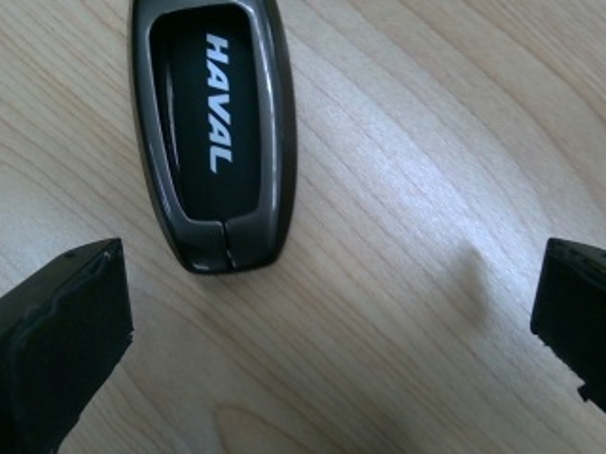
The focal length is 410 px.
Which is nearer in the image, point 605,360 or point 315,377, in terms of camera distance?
point 605,360

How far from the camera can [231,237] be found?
9.9cm

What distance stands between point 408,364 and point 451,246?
0.112 ft

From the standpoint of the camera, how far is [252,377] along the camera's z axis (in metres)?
0.113

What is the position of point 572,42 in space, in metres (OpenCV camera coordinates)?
(0.076, -0.052, 0.117)

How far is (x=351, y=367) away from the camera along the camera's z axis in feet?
0.369

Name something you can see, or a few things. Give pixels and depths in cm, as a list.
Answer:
- fob (216, 133): 10.8 cm

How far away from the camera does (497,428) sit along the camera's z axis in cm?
11.1

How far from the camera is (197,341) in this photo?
0.114m

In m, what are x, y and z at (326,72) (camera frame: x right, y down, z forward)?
(0.007, -0.044, 0.118)

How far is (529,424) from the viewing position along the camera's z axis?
0.363 ft

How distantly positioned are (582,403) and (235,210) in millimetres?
104

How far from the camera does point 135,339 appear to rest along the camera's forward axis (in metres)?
0.114

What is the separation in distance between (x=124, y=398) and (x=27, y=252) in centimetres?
5.1

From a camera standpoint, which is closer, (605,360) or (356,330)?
(605,360)

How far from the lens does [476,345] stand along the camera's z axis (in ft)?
0.368

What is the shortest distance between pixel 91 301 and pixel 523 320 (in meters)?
0.106
